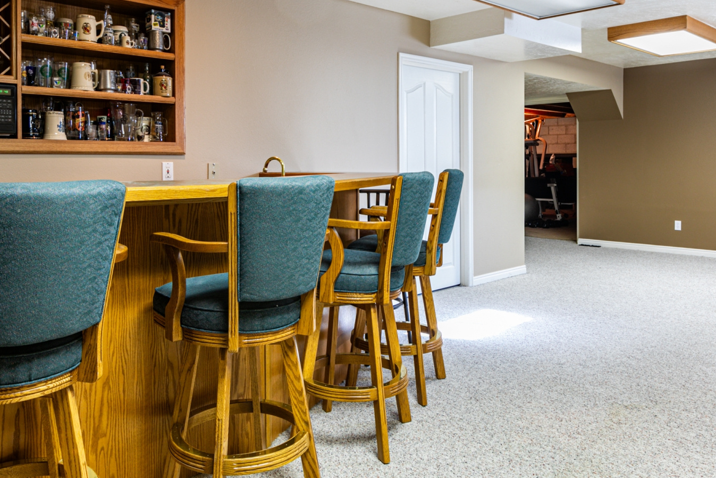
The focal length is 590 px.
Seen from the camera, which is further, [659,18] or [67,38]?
[659,18]

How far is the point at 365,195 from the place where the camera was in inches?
177

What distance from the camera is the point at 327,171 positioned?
13.5ft

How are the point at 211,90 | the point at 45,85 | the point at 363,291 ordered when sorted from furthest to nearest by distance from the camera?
the point at 211,90
the point at 45,85
the point at 363,291

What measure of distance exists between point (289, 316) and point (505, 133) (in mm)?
4604

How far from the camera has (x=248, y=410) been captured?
79.3 inches

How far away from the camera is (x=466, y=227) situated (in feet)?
18.1

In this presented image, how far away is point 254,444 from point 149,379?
538 millimetres

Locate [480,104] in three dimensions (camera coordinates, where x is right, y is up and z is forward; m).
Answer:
(1.13, 1.25, 5.48)

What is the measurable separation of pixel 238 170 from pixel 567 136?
9861mm

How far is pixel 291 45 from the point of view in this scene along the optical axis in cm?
391

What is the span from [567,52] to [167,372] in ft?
14.6

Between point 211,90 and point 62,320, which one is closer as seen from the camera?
point 62,320

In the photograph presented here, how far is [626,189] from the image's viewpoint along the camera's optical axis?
794 centimetres

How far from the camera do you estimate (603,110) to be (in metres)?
7.89

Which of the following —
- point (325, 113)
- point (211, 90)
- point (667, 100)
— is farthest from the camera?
point (667, 100)

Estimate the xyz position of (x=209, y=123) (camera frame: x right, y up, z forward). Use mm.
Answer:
(-900, 694, 3493)

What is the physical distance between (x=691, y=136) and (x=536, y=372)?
5537 millimetres

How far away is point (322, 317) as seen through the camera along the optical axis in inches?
108

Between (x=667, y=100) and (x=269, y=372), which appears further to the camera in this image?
(x=667, y=100)

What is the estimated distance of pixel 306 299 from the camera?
5.79 feet

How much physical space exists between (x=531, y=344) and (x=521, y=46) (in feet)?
8.21

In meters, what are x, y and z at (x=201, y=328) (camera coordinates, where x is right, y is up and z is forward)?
(-0.44, -0.25, 1.64)
